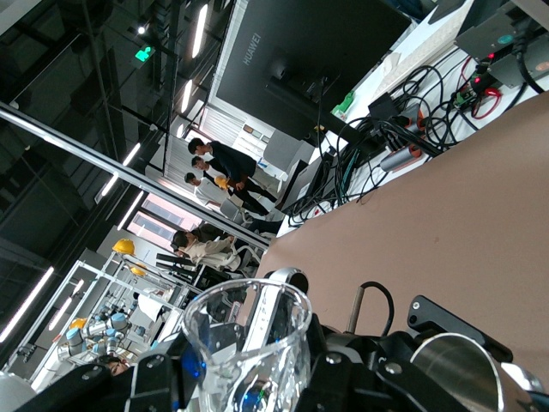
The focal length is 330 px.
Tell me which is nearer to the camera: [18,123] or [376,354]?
[376,354]

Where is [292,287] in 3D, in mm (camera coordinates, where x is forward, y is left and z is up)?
(148, -7, -36)

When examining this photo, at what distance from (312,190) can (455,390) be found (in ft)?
3.012

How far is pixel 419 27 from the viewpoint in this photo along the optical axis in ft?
3.508

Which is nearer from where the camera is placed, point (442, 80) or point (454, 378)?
point (454, 378)

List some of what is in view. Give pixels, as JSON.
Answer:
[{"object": "stemmed glass", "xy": [249, 360]}]

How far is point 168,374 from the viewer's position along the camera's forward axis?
106 millimetres

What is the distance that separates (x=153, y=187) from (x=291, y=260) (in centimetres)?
62.0

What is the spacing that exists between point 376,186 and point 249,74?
46.3 cm

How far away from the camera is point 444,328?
200 millimetres

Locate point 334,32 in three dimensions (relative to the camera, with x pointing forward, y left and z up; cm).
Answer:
(72.2, -12.6, 38.3)

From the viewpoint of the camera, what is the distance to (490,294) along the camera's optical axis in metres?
0.353

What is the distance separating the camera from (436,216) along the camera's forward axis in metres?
0.501

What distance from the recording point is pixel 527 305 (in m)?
0.313

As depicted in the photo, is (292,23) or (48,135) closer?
(292,23)

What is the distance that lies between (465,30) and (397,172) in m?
0.289

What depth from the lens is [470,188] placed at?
463 millimetres

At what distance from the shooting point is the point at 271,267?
1.171 metres
